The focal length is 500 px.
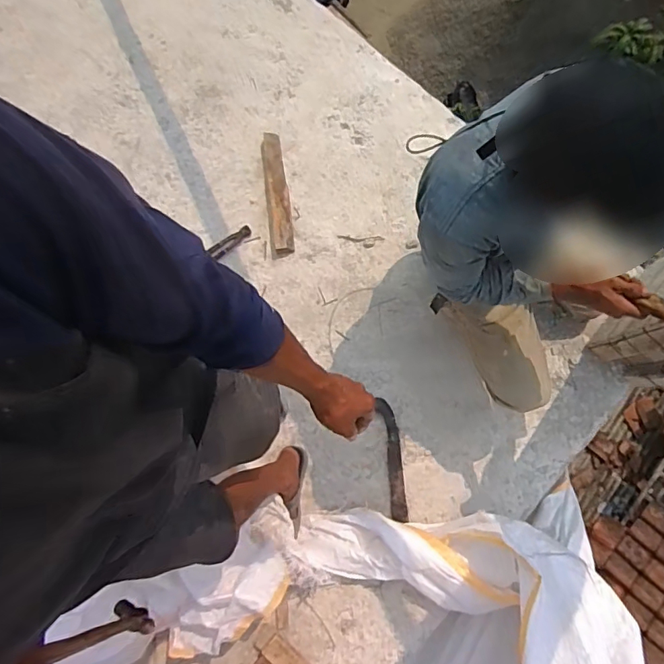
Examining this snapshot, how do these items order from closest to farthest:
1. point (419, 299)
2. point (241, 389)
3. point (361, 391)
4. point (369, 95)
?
point (361, 391), point (241, 389), point (419, 299), point (369, 95)

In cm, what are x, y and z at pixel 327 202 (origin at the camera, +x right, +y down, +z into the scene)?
(-1.3, -42.0, 159.1)

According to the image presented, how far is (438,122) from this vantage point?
1.681 meters

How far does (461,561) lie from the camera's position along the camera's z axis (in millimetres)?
1283

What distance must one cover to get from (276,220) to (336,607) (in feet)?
3.681

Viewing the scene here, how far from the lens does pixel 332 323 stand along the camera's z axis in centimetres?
151.0

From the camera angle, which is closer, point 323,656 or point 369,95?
point 323,656

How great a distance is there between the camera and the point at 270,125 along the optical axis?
167.1cm

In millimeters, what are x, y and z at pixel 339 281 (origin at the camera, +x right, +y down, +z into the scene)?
(25, -159, 1532)

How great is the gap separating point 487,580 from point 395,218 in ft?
3.473

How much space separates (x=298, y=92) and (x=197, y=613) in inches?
61.55

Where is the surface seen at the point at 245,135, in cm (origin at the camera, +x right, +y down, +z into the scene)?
(-28.8, -66.2, 166.0)

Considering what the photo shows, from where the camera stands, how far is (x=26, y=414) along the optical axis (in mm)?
207

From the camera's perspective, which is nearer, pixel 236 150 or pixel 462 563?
pixel 462 563

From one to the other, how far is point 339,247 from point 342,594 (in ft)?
3.250

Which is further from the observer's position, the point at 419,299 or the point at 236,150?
the point at 236,150

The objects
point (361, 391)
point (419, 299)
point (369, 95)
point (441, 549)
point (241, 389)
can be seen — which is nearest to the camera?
point (361, 391)

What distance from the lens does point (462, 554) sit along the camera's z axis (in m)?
1.305

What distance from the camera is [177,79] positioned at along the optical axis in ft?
5.551

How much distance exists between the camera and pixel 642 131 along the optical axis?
27.07 inches

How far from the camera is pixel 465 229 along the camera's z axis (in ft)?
2.598

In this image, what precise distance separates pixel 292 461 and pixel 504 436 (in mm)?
613

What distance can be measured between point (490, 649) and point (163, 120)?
188.2 centimetres
